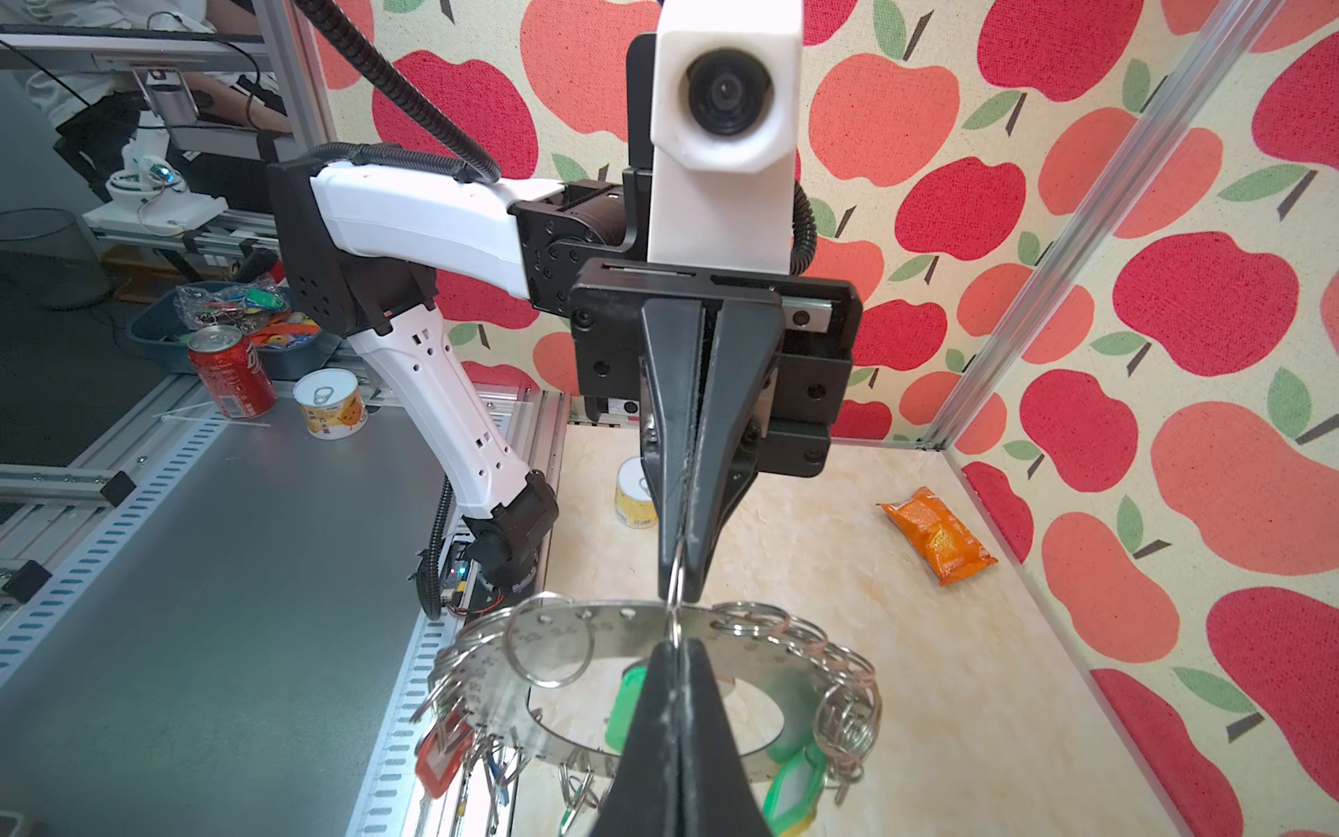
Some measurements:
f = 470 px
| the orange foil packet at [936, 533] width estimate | 78 mm |
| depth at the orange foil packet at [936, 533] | 687 mm |
